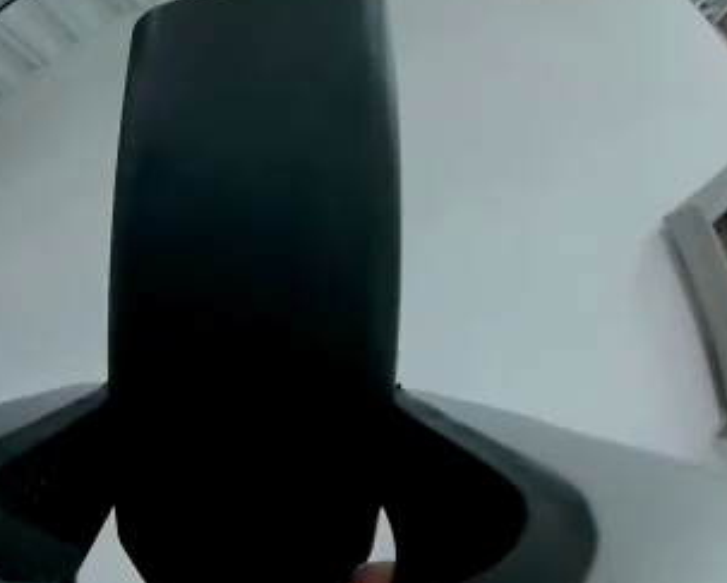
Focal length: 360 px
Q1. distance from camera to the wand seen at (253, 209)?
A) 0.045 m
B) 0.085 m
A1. B)

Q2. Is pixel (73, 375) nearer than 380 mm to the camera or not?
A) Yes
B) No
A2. B)

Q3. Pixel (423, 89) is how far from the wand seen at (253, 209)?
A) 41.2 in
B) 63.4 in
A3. A)

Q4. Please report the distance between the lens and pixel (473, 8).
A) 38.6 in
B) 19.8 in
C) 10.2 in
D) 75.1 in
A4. A)

